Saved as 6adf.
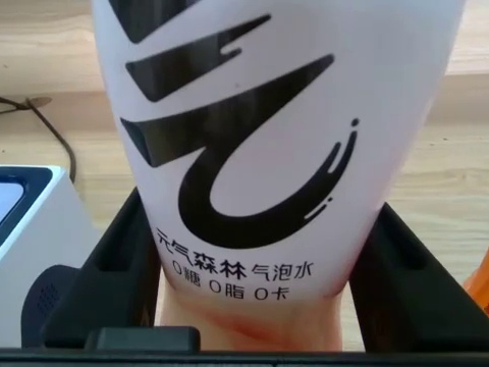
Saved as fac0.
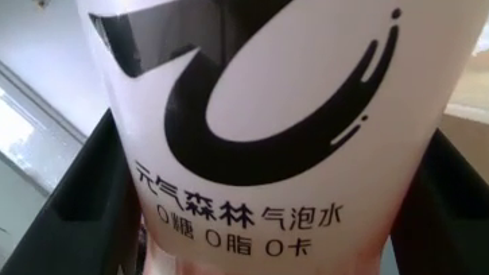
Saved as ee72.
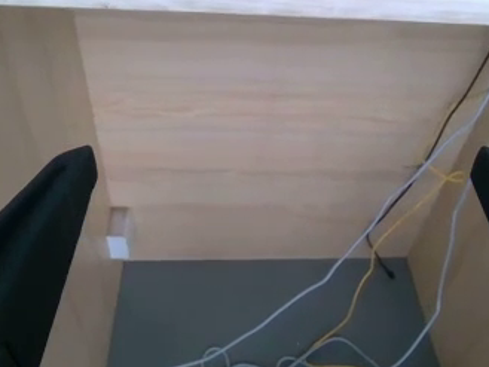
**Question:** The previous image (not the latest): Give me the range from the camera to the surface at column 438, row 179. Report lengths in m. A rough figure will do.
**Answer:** 0.09

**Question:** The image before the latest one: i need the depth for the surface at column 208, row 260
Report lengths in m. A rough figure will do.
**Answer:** 0.08

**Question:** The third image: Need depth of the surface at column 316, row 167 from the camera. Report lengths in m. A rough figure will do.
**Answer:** 1.02

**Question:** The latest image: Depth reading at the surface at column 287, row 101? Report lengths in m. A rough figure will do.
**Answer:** 0.90

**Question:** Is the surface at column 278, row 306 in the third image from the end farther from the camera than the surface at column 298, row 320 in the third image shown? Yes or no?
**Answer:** No

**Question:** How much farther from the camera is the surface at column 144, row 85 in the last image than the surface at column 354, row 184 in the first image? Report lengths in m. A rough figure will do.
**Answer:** 0.79

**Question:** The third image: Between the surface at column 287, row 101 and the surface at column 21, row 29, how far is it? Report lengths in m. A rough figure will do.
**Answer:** 0.49

